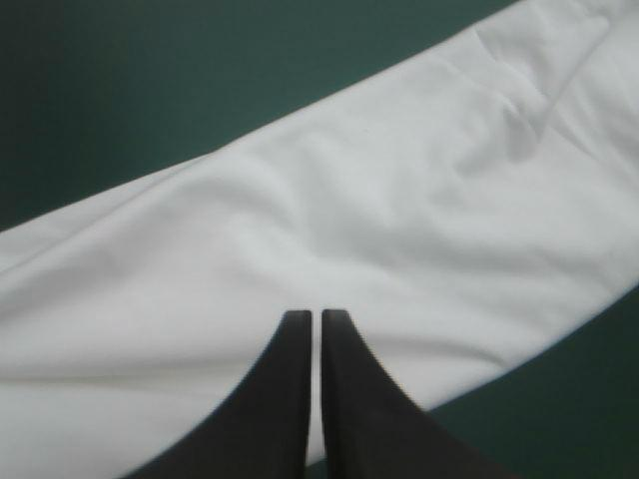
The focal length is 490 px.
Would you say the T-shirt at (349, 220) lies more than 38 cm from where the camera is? no
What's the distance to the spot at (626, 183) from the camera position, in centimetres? 29.0
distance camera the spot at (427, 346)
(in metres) 0.256
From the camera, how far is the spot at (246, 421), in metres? 0.072
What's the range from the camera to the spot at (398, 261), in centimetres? 26.0
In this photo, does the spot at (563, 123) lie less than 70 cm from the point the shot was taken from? yes
